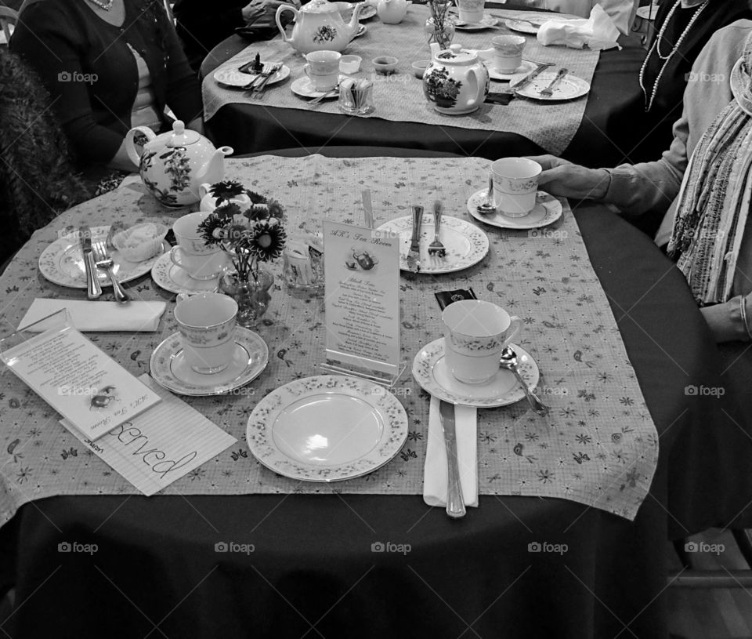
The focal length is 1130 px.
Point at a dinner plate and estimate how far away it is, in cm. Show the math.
Position in the image: (327, 428)
Endpoints: (246, 434), (407, 423)
Apparent span = sqrt((407 - 246)^2 + (434 - 423)^2) = 161 px
Real span: about 19.4 cm
Depth = focal length * real span / apparent span = 1130 * 19.4 / 161 = 136.2 cm
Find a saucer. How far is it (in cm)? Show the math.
Position in the image: (472, 393)
Endpoints: (413, 373), (535, 386)
Apparent span = sqrt((535 - 413)^2 + (386 - 373)^2) = 123 px
Real span: about 15.3 cm
Depth = focal length * real span / apparent span = 1130 * 15.3 / 123 = 140.6 cm
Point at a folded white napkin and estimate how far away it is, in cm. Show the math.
Position in the image: (97, 315)
Endpoints: (27, 312), (161, 315)
Apparent span = sqrt((161 - 27)^2 + (315 - 312)^2) = 134 px
Real span: about 18.6 cm
Depth = focal length * real span / apparent span = 1130 * 18.6 / 134 = 156.9 cm
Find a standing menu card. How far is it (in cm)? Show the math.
Position in the image: (363, 300)
Endpoints: (356, 226), (370, 377)
Apparent span = sqrt((370 - 356)^2 + (377 - 226)^2) = 152 px
Real span: about 19.0 cm
Depth = focal length * real span / apparent span = 1130 * 19.0 / 152 = 141.2 cm
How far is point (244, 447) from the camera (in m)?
1.336
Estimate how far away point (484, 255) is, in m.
1.677
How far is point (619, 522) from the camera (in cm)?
133.1
